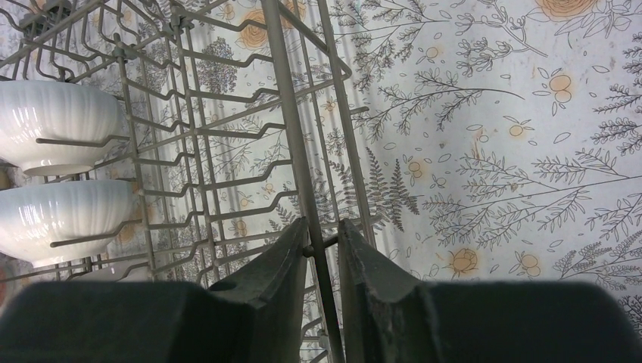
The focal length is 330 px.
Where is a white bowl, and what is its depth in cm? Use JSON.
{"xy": [50, 110], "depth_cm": 27.2}
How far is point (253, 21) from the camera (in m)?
0.320
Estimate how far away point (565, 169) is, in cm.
23.1
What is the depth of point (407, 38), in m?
0.272
